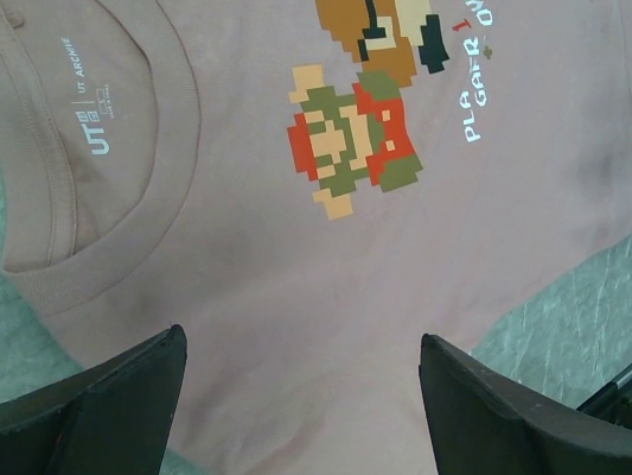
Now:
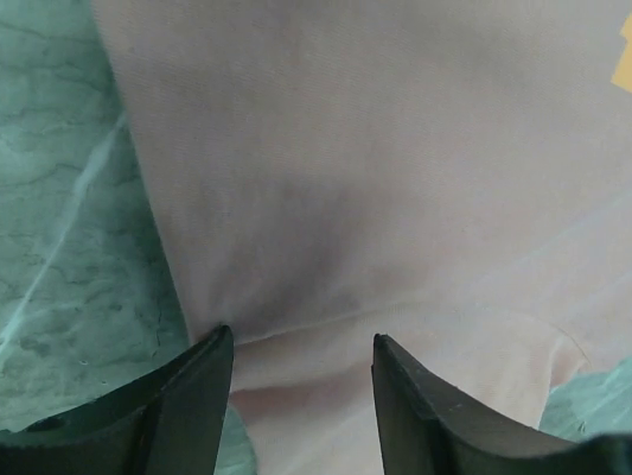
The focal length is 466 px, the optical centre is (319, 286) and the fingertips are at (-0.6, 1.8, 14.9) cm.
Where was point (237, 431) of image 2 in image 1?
out of view
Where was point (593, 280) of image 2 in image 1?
[419, 302]
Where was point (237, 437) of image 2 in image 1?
out of view
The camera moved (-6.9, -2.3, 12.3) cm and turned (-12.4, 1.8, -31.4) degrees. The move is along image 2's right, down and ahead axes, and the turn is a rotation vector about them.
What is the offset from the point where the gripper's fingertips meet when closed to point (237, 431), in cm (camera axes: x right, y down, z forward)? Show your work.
In image 1: out of view, so can't triangulate
Depth by eye ≈ 18.7 cm
Right of the camera = (x − centre x) × depth / focal length = (237 − 319) × 18.7 / 466 = -3.3 cm
Down from the camera = (y − centre y) × depth / focal length = (431 − 286) × 18.7 / 466 = 5.8 cm
From the fingertips = (right, down, depth) − fingertips = (-3.3, 5.8, 18.7) − (-0.6, 1.8, 14.9) = (-2.7, 4.0, 3.8) cm
Between the fingers? no
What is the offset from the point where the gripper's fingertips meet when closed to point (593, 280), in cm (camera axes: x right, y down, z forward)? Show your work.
In image 1: (419, 302)
Lens distortion: small
Corrected for the turn = (419, 302) rotated by (12.4, -1.8, 31.4) degrees = (409, 252)
Shift in x = 409 − 593 = -184 px
Pixels from centre = 409 − 319 = 90 px
Depth = (focal length × move right − pixels from centre × move ahead) / shift = (466 × (-6.9) − 90 × 12.3) / (-184) = (-3215.4 − 1107) / (-184) = -4322.4 / (-184) = 23.5 cm
Right of the camera ≈ 14.0 cm
Down from the camera ≈ -0.3 cm
From the fingertips = (right, down, depth) − fingertips = (14.0, -0.3, 23.5) − (-0.6, 1.8, 14.9) = (14.6, -2.1, 8.6) cm
Between the fingers? no
